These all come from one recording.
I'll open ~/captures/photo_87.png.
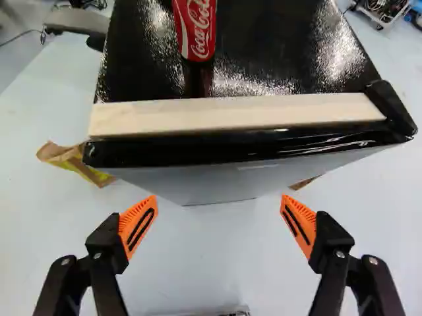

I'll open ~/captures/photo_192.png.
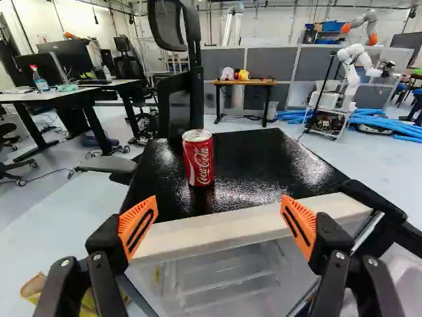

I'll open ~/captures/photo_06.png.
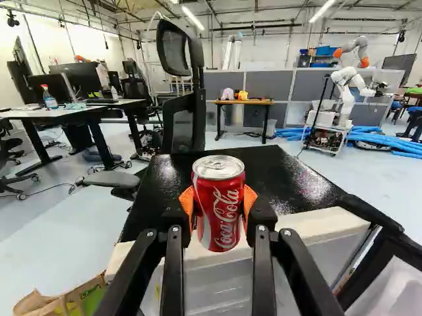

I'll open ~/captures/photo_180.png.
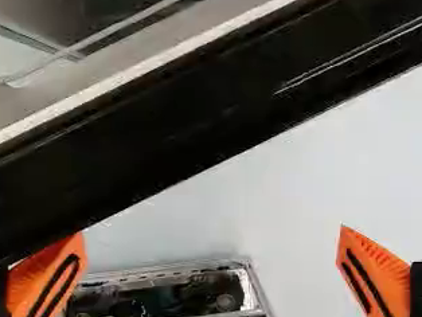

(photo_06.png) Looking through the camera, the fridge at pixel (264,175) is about 43.2 cm away.
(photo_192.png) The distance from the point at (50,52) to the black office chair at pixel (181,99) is 187.6 cm.
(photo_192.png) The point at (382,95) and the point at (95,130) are 440.3 cm apart.
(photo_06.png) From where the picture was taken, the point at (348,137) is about 259.5 cm away.
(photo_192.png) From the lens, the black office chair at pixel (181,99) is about 67.1 cm away.
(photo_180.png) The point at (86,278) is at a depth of 89.2 cm.
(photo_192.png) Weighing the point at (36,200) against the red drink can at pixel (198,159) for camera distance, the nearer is the red drink can at pixel (198,159).
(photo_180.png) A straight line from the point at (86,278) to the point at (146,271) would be 16.9 cm long.
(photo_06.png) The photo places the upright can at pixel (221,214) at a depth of 16.4 cm.
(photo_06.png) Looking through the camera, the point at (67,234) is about 118.4 cm away.
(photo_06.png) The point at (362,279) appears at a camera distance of 30.6 cm.
